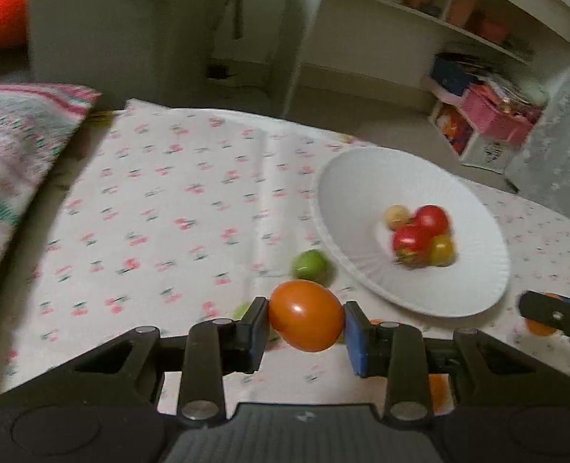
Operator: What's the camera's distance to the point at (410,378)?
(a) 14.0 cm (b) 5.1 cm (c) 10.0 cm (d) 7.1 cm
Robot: (d)
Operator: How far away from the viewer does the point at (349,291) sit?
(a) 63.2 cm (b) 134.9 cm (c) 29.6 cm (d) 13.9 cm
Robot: (c)
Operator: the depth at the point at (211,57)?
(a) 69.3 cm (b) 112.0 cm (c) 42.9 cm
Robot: (b)
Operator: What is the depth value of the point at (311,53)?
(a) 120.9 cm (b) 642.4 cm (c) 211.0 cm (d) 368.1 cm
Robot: (a)
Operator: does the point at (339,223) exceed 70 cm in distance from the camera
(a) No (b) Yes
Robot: (a)
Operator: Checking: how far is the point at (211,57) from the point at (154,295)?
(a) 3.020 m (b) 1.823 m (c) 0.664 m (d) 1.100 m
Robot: (d)
